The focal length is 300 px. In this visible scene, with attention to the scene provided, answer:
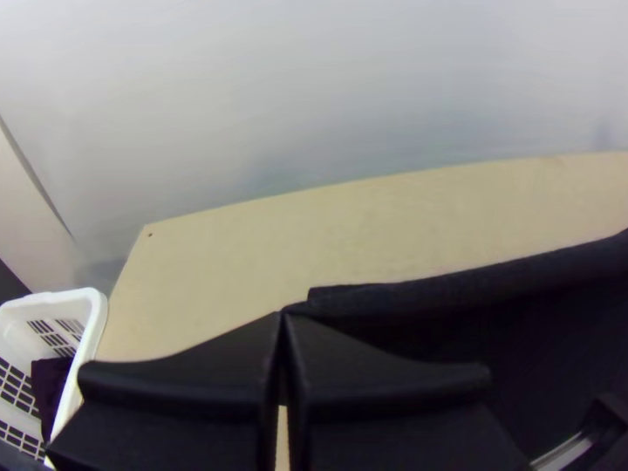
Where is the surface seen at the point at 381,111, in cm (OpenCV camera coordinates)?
(10.4, -18.5, 41.6)

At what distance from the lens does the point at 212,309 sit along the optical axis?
25.7 cm

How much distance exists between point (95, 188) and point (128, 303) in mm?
363

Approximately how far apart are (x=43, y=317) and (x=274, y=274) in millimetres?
415

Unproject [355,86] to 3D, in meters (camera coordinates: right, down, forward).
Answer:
(0.063, -0.212, 0.392)

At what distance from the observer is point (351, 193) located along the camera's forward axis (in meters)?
0.339

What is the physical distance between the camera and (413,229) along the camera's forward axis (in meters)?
0.279

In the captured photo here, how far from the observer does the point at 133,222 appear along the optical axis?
55.1 cm

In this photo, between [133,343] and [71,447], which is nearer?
[71,447]

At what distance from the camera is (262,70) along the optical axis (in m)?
0.372

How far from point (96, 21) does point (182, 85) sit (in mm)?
197

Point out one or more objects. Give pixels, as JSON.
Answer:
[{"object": "t-shirt", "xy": [512, 283]}]

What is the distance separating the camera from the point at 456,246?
253mm

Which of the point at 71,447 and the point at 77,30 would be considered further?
the point at 77,30

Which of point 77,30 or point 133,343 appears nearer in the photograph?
point 133,343

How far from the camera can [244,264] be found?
0.289 meters

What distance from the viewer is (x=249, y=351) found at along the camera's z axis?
60 mm

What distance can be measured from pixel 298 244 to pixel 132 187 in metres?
0.396
